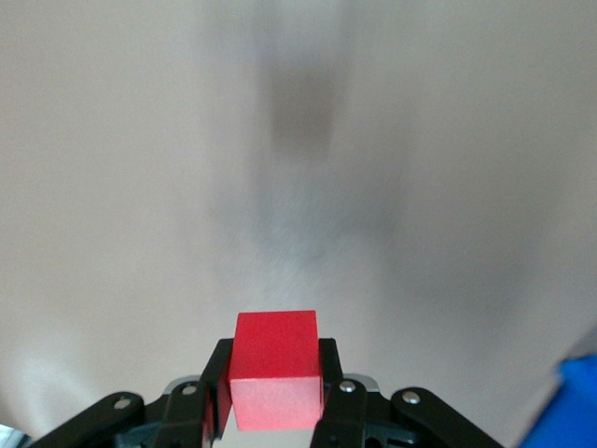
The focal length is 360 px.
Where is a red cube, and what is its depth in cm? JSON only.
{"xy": [274, 377], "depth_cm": 13.7}
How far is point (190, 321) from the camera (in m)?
0.317
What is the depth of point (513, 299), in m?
0.306
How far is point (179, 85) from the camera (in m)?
0.216
